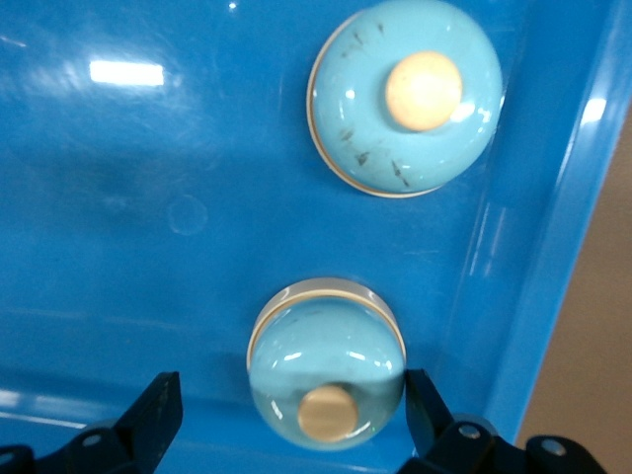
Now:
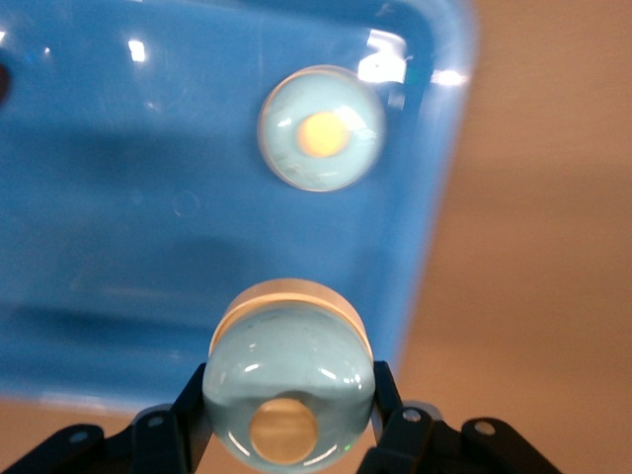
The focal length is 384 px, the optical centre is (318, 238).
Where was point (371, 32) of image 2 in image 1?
out of view
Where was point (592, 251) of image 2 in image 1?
out of view
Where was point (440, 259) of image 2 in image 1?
[562, 304]
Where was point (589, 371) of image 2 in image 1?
out of view
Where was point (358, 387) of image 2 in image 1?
moved
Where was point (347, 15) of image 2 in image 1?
out of view
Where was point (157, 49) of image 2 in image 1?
out of view
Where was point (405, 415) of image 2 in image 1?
on the gripper
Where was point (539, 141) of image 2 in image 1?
out of view
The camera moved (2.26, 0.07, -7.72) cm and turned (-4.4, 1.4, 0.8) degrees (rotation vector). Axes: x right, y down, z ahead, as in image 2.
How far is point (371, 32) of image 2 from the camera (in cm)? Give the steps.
In image 1: out of view, so can't triangulate
Estimated depth ≈ 19.8 cm
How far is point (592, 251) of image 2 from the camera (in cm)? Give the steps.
In image 1: out of view, so can't triangulate
Estimated depth ≈ 24.1 cm
